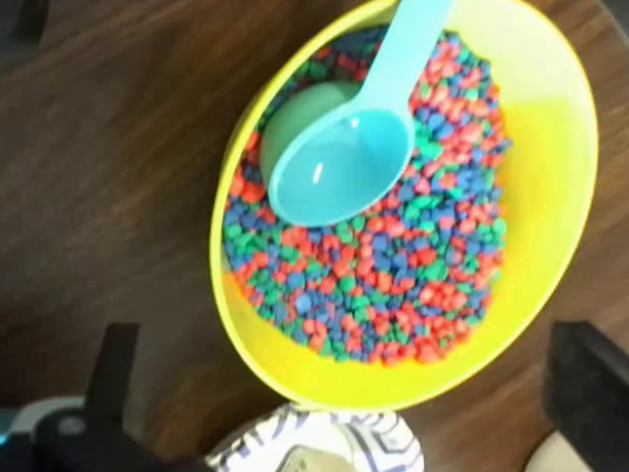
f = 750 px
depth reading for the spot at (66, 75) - 0.278 m
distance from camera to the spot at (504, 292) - 0.365 m
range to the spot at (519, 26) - 0.296 m
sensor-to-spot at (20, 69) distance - 0.269 m
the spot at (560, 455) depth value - 0.501 m
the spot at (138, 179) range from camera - 0.308 m
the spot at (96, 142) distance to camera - 0.293 m
